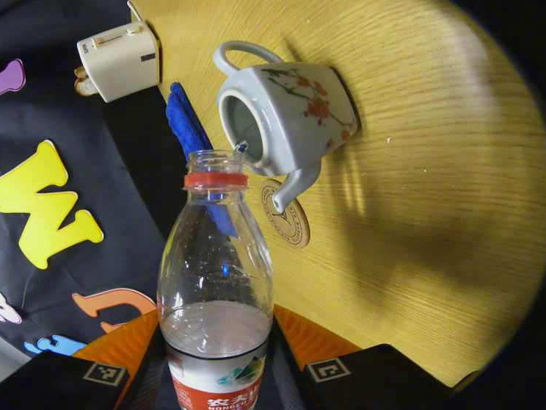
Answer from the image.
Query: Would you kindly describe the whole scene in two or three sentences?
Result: A gripper with orange fingers holds a clear plastic bottle with a red ring at its neck, partly filled with clear liquid, near the open top of a pale teapot decorated with red blossoms. The teapot stands on a light wooden table, near a round coaster and a blue cloth. To the left, a dark surface is decorated with colourful shapes, including a big yellow letter, and a small cream toaster-like object is near the top.
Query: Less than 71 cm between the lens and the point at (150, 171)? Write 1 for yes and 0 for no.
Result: 1
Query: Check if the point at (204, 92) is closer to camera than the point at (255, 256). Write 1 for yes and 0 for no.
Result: 0
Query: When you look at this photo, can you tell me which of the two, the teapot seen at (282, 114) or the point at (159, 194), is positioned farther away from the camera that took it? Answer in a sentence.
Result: That's the point at (159, 194).
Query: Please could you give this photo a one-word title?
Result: Pouring
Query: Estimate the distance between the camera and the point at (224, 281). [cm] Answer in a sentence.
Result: That's 8.7 cm.
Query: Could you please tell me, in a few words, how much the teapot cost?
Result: Sorry, the photo can't show that.
